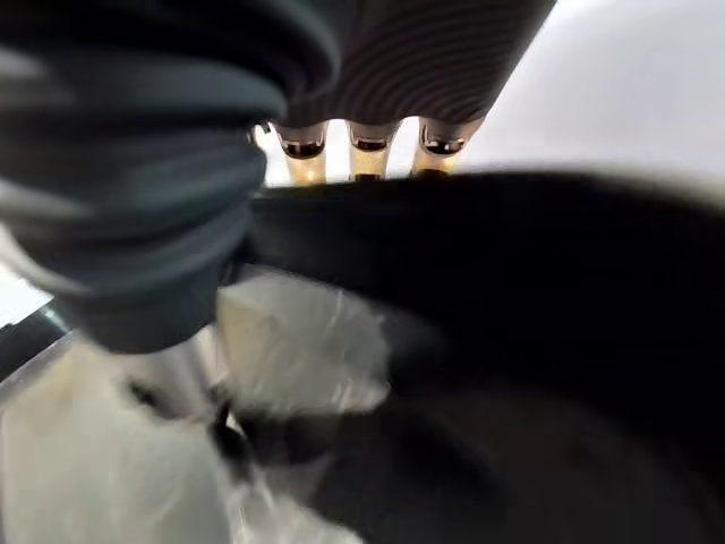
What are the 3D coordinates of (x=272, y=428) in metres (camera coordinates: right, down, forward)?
(-0.030, 0.058, 0.149)

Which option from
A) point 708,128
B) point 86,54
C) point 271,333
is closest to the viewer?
point 86,54

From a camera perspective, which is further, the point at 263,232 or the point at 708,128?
the point at 708,128

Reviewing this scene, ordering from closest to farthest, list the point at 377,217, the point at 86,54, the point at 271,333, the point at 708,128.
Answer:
the point at 86,54 < the point at 377,217 < the point at 271,333 < the point at 708,128

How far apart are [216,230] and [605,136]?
0.304m

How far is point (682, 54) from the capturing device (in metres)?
0.222

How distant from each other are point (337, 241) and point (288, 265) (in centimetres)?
1.8

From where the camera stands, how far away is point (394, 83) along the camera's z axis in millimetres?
80

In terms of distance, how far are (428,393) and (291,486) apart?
7.0 cm

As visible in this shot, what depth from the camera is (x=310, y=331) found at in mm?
141

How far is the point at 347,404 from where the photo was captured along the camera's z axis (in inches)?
5.53

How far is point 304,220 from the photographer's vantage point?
10.6 cm

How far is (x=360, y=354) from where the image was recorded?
0.451 ft

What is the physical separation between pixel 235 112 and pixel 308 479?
13.2 centimetres

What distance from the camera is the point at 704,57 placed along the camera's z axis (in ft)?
0.708

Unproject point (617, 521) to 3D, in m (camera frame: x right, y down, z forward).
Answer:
(0.091, 0.077, 0.118)

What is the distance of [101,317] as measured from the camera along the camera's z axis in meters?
0.076

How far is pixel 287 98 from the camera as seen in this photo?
71mm

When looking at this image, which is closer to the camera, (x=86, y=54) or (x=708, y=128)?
(x=86, y=54)

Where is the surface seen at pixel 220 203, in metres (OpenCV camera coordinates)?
(-0.025, -0.017, 0.072)

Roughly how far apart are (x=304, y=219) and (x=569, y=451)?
0.350 ft

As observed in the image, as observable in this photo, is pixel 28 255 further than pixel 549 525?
No

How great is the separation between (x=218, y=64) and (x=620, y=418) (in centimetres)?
14.0
